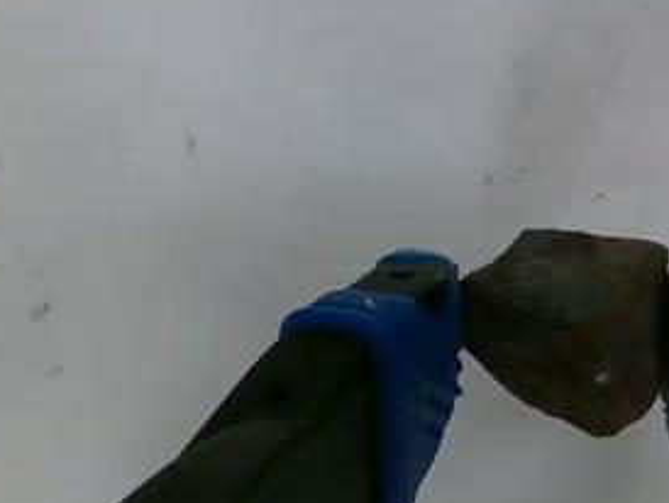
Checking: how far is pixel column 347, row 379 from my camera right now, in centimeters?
10.6 centimeters

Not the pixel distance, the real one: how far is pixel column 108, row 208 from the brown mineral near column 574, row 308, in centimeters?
6.4 centimeters

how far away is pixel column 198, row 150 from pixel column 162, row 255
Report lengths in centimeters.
1.6 centimeters

